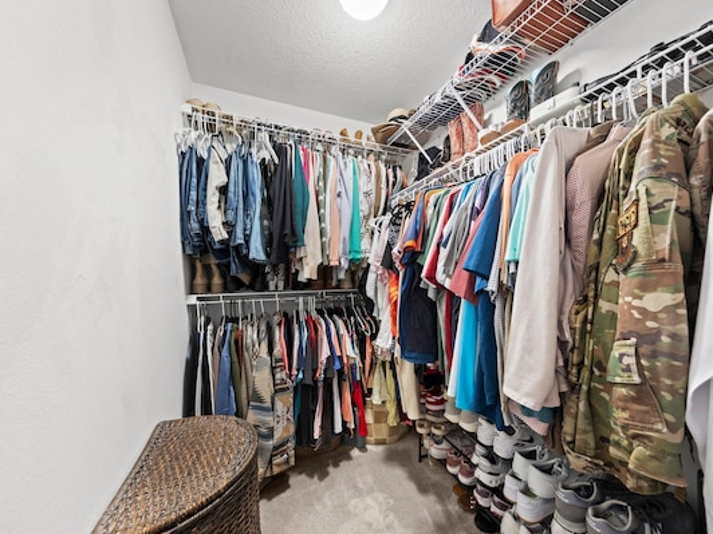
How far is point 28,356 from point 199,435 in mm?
576

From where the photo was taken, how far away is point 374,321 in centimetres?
199

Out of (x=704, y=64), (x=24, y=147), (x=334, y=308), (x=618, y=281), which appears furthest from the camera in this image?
(x=334, y=308)

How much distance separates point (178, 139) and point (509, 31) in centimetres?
161

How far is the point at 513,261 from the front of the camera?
2.48 ft

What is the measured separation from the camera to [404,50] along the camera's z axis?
1.59 metres

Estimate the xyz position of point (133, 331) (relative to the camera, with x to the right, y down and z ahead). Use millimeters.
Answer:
(-627, 185, 806)

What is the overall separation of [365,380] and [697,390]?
62.6 inches

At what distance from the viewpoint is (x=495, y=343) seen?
86cm

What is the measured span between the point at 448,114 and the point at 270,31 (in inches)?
43.2

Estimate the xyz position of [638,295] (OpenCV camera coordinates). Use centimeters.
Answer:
(55, 6, 51)

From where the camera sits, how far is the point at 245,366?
5.01ft

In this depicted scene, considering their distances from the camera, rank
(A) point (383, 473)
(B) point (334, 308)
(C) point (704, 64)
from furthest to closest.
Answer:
1. (B) point (334, 308)
2. (A) point (383, 473)
3. (C) point (704, 64)

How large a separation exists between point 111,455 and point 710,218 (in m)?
1.30

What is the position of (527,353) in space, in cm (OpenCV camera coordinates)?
(44, 22, 68)

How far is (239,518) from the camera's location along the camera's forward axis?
0.69 m

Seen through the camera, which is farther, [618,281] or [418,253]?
[418,253]

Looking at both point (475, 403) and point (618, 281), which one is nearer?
point (618, 281)

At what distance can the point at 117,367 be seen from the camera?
0.70 meters

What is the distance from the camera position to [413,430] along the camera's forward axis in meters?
2.02

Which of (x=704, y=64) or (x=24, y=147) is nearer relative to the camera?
(x=24, y=147)

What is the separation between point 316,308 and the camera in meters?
2.03

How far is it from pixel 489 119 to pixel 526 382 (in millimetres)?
1556
